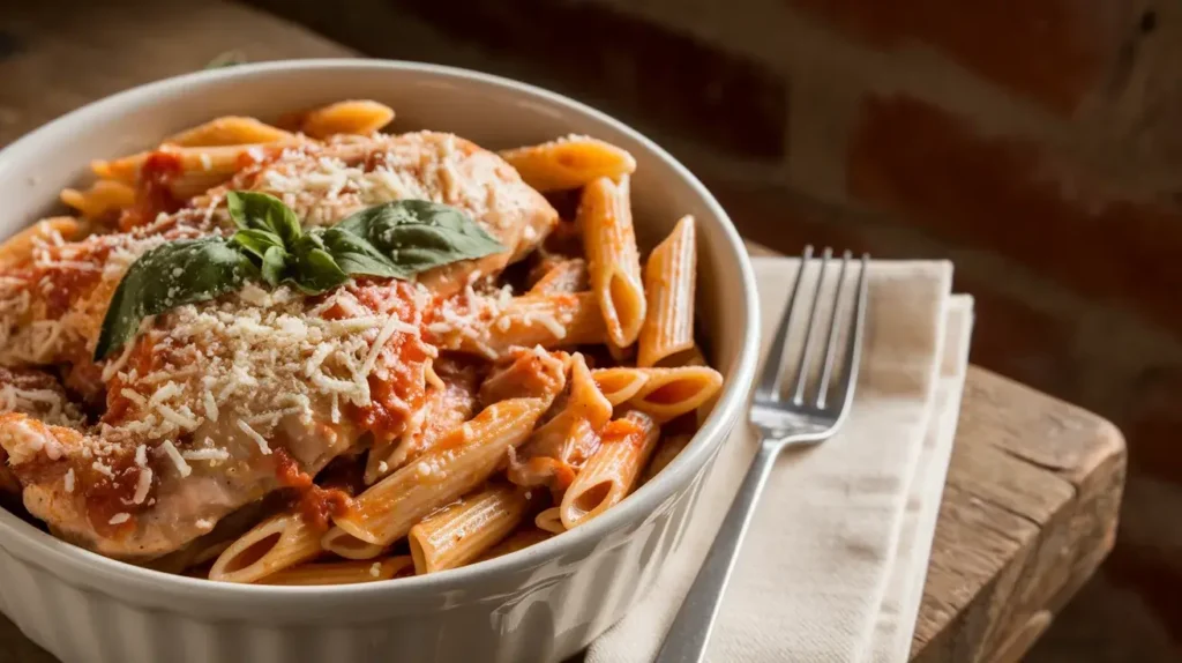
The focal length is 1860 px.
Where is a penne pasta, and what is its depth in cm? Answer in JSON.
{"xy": [441, 471], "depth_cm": 42.2}
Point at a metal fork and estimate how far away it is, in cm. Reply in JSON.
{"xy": [773, 439], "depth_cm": 49.0}
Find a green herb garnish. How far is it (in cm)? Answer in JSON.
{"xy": [290, 255], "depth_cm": 43.2}
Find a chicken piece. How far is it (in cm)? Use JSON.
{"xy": [409, 179], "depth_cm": 46.3}
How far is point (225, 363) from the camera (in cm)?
40.9
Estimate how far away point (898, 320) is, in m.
0.526
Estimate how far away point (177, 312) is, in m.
0.420
